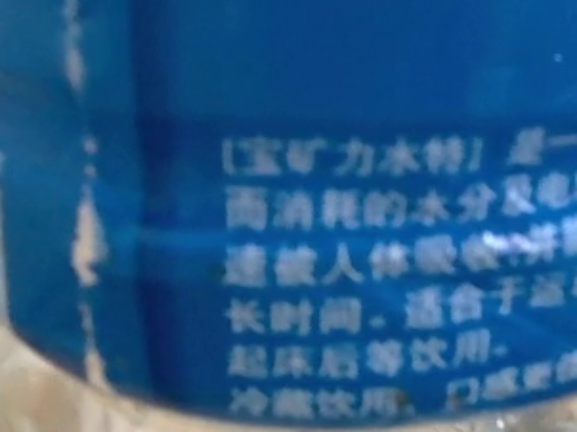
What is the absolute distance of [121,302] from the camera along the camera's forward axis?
61 mm

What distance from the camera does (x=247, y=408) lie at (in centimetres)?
6.2

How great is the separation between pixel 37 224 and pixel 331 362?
2.6cm

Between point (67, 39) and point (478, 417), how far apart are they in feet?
0.147

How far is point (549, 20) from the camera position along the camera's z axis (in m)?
0.053

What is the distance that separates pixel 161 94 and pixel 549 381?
0.131 feet

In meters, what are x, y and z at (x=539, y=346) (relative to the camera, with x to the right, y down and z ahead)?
(0.021, 0.011, 0.062)

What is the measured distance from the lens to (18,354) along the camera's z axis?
75mm

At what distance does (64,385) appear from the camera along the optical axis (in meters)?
0.071

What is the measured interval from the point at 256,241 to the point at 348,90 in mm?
14

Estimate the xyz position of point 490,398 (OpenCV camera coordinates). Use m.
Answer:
(0.017, 0.015, 0.063)

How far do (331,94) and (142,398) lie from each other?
3.0 centimetres

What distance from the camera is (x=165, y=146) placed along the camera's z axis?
57 millimetres

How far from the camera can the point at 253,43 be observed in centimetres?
5.3

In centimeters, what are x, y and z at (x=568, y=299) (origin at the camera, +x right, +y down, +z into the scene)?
(2.3, 0.7, 6.1)

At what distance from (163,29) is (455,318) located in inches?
1.24

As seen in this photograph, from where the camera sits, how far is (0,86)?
61mm

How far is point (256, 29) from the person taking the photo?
0.052m
